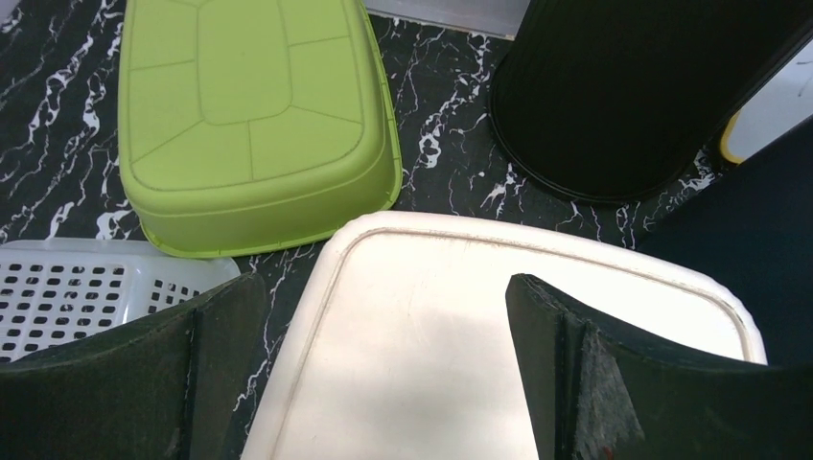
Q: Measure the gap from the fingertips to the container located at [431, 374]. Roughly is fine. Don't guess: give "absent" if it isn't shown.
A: about 7 cm
